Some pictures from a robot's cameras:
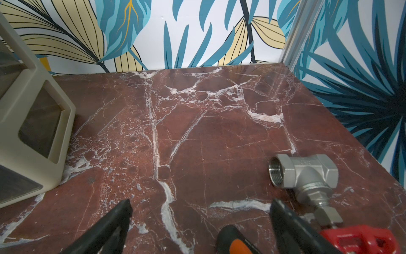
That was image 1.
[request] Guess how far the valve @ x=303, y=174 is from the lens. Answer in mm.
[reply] 161 mm
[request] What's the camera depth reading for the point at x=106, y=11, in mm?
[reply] 326 mm
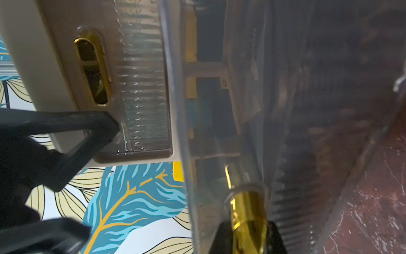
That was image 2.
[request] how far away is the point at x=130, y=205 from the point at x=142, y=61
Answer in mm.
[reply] 682 mm
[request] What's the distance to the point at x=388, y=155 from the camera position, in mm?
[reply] 171 mm
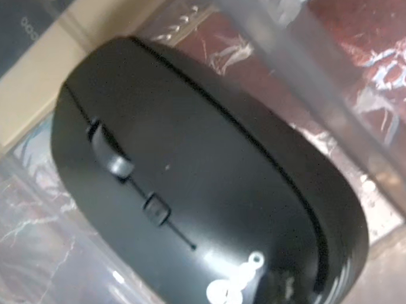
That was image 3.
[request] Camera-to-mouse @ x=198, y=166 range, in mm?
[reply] 106 mm
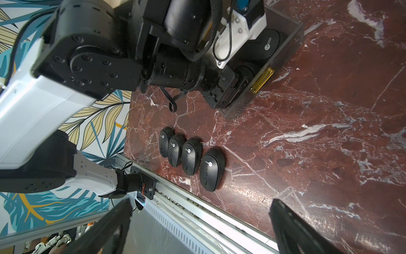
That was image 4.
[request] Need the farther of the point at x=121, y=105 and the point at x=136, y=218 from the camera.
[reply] The point at x=121, y=105
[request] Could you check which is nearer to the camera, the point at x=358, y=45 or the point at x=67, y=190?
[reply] The point at x=358, y=45
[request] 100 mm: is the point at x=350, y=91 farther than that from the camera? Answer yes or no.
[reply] Yes
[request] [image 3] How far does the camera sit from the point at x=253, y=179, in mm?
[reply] 101 mm
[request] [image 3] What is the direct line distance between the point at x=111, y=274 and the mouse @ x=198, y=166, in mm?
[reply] 206 mm
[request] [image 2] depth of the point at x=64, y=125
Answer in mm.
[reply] 159 mm
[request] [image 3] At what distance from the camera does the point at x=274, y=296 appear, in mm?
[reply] 90 mm
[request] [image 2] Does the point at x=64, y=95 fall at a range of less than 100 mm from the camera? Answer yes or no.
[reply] No
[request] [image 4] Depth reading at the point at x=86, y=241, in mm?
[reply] 62 mm
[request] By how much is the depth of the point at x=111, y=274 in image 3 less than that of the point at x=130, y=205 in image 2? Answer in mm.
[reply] 495 mm
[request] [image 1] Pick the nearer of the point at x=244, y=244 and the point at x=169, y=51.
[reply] The point at x=244, y=244
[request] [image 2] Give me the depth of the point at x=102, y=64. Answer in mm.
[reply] 170 mm
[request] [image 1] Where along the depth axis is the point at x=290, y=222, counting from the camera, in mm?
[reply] 75 mm
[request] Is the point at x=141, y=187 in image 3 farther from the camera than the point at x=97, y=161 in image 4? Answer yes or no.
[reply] No
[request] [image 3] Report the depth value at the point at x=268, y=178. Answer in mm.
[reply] 100 mm
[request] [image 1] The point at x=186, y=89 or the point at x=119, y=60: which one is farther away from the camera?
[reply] The point at x=119, y=60
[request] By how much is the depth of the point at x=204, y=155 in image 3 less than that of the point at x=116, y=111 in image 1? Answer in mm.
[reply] 178 mm
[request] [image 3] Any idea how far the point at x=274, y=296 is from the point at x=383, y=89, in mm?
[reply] 134 mm
